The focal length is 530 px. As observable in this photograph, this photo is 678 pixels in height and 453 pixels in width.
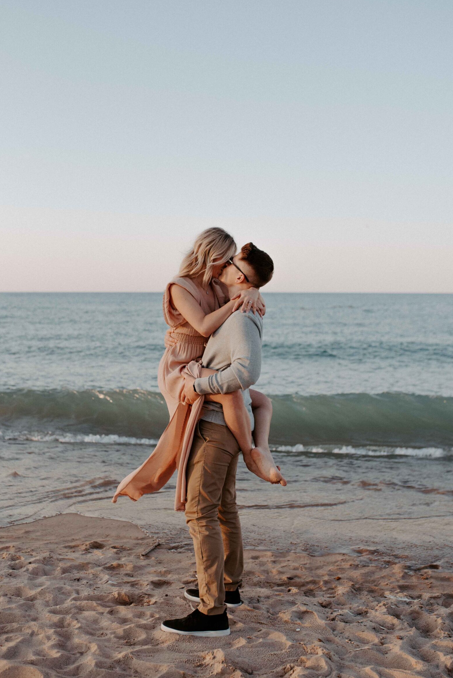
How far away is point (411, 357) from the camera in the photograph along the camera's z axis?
21.7m

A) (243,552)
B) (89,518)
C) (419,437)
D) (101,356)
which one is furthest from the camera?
(101,356)

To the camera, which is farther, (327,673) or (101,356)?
(101,356)

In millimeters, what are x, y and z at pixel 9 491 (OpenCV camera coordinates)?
(-2333, 1647, 5705)

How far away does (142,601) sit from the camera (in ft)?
11.0

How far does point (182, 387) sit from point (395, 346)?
24246mm

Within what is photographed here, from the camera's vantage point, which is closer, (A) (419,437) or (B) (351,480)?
(B) (351,480)

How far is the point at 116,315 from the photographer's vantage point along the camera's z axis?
45.9 meters

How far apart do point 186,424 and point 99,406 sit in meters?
8.21

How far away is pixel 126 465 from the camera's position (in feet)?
23.2

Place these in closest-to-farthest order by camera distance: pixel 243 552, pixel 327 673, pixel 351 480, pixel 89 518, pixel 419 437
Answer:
pixel 327 673 < pixel 243 552 < pixel 89 518 < pixel 351 480 < pixel 419 437

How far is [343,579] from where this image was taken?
154 inches

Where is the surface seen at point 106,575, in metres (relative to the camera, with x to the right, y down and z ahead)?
(-0.85, 1.68, 3.76)

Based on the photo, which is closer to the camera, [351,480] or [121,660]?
[121,660]

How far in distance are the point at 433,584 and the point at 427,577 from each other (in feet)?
0.37

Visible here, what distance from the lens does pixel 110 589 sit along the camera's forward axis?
3.49 metres

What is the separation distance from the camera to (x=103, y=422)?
10085 millimetres

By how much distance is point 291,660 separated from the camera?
2686 millimetres

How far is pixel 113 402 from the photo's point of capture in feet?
36.5

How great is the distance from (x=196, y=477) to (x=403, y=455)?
610 cm

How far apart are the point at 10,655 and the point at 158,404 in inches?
340

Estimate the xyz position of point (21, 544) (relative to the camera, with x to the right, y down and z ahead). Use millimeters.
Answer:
(-1669, 1683, 4319)

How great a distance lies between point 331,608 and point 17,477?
4222mm
